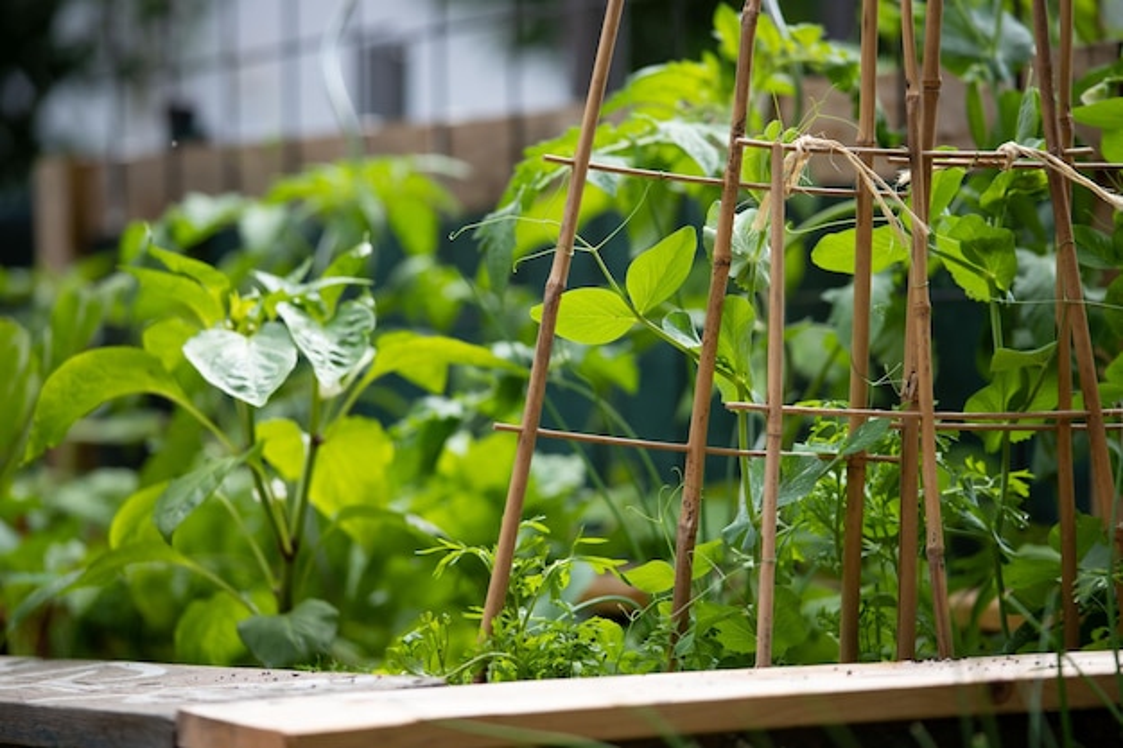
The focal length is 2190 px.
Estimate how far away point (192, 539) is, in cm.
261.7
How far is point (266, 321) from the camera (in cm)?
202.0
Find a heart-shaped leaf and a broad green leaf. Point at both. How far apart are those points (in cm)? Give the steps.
Heart-shaped leaf: pixel (244, 361), depth: about 186.7 cm
Broad green leaf: pixel (95, 390), depth: about 197.0 cm
Gap in the image plane: about 15.1 cm
Depth gap = 197.0 - 186.7 = 10.3 cm
Total distance = sqrt(gap in the image plane^2 + depth gap^2) = sqrt(15.1^2 + 10.3^2) = 18.3 cm
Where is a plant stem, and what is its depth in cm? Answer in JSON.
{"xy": [269, 512], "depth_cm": 205.9}
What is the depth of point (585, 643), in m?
1.64
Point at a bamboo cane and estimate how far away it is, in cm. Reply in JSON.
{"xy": [772, 415], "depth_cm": 159.0}
